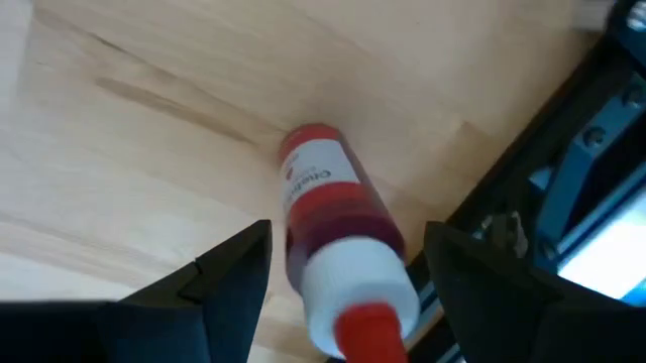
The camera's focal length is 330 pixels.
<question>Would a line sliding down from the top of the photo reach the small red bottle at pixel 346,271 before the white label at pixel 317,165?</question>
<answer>no</answer>
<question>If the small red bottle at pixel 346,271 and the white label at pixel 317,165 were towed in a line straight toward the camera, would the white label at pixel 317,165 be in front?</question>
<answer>no</answer>
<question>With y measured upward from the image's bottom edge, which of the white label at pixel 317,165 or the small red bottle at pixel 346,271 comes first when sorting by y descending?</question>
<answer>the white label</answer>
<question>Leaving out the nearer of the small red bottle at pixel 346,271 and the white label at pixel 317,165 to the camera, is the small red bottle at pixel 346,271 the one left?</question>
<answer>no</answer>
